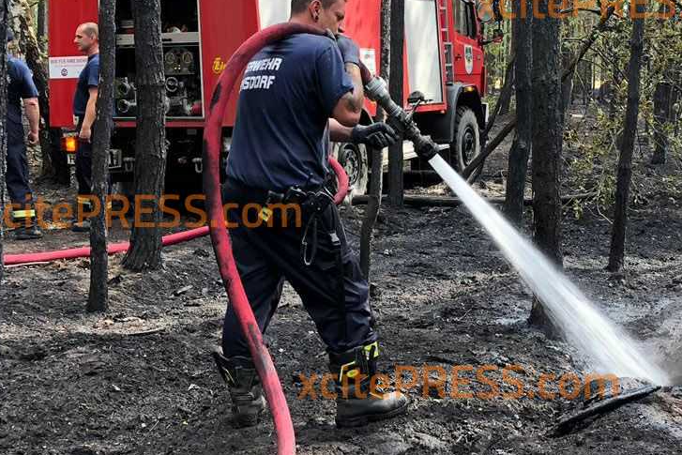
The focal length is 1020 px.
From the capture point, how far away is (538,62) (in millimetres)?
6896

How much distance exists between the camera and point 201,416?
18.7ft

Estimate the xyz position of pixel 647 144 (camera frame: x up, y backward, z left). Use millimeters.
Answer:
(1498, -17861, -5518)

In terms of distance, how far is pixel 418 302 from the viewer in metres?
8.36

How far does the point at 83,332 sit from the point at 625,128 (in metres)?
4.81

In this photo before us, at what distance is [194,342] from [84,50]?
5.11 metres

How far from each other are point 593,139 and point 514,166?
14.6 feet

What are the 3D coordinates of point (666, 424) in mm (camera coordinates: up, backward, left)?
(-987, -5022, -1631)

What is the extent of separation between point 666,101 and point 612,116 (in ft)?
10.9

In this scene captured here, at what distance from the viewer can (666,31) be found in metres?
11.6

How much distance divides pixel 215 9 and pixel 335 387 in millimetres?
5907

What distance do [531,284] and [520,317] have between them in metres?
0.27

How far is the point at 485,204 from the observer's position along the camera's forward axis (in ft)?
23.5

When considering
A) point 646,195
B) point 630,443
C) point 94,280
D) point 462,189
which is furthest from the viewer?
point 646,195

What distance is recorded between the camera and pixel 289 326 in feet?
24.4

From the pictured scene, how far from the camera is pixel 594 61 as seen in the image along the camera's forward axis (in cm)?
1332

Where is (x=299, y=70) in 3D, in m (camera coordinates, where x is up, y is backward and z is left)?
(0.78, -5.09, 0.20)

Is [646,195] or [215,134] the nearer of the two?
[215,134]

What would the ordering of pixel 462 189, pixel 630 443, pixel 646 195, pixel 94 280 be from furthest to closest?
pixel 646 195, pixel 94 280, pixel 462 189, pixel 630 443

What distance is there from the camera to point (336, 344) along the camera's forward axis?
5320 mm

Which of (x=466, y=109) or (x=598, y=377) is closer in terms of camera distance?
(x=598, y=377)

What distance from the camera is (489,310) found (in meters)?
7.99

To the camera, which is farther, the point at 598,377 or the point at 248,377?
the point at 598,377
